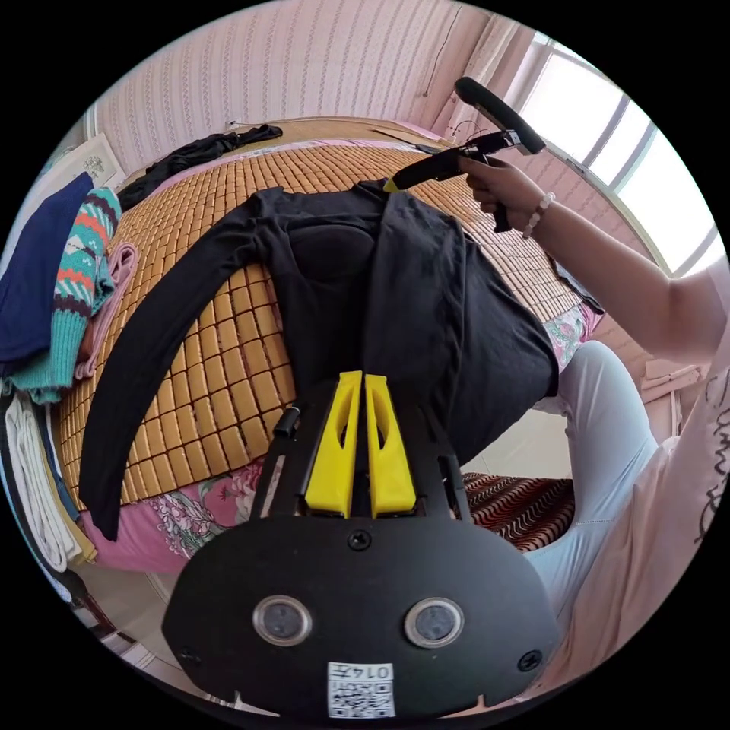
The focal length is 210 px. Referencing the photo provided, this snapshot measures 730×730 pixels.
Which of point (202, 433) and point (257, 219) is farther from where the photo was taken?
point (257, 219)

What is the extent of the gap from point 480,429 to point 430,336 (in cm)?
15.7

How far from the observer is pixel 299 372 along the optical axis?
0.242m

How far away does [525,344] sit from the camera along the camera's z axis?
33.9cm

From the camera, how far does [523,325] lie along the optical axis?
0.351 m

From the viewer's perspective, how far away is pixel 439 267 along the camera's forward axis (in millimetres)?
336

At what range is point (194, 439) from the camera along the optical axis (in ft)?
0.658

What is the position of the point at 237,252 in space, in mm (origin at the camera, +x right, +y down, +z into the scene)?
(-204, -185, 270)

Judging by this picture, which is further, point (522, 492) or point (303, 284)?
point (522, 492)

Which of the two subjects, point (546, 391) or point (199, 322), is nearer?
point (199, 322)

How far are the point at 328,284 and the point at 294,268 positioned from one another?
2.22 inches

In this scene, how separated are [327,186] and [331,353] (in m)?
0.485

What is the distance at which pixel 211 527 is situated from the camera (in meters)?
0.175

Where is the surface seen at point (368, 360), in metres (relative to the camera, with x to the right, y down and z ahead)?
(0.001, -0.014, 0.265)

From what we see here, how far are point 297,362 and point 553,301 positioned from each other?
24.50 inches

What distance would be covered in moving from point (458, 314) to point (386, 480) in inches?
12.27

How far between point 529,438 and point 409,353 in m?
1.210

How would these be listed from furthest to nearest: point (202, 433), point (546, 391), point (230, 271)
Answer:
point (546, 391)
point (230, 271)
point (202, 433)

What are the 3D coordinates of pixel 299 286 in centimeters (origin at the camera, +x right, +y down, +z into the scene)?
(-9.3, -11.6, 27.3)

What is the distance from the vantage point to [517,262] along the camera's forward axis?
1.441 ft

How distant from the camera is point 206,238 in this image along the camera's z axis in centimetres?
28.4

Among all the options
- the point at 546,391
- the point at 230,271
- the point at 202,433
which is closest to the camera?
the point at 202,433

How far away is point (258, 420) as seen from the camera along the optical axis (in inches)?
8.65
